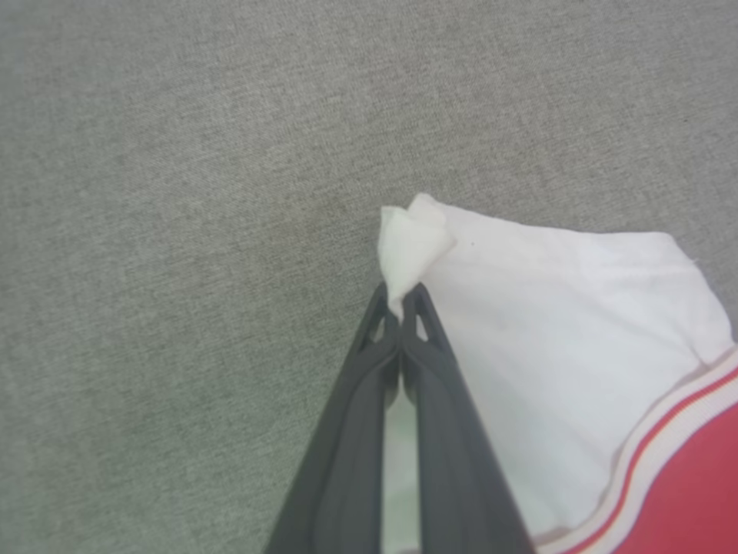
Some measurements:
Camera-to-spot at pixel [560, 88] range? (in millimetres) 147
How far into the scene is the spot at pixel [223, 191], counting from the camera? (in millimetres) 145
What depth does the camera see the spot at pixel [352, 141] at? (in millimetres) 147
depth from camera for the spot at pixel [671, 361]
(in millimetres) 128
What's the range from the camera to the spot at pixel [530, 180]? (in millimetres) 142
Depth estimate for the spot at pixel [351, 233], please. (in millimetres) 142
